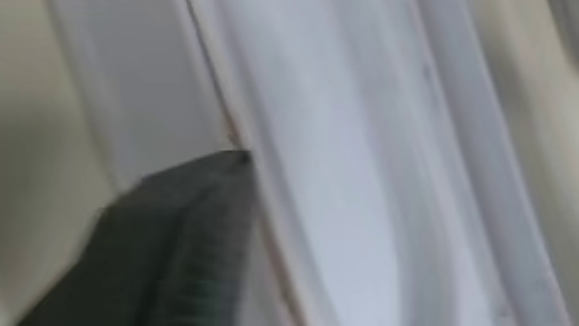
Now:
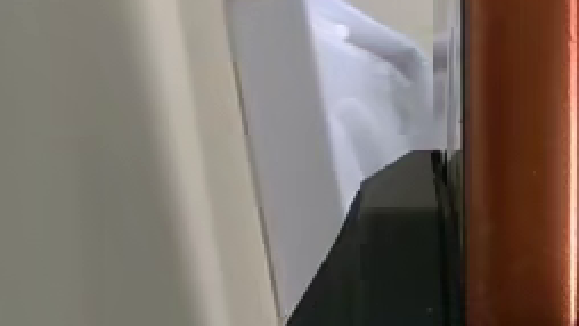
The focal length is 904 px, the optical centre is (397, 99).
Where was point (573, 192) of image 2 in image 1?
moved
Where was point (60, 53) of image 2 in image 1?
out of view
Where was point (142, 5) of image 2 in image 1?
out of view
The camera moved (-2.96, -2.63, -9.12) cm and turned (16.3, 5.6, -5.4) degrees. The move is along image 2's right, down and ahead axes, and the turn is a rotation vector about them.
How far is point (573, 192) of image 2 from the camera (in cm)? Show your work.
Match in image 1: it moved, so can't triangulate
Depth by eye ≈ 6.5 cm
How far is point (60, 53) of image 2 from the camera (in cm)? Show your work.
Match in image 1: out of view, so can't triangulate
Depth by eye ≈ 15.6 cm
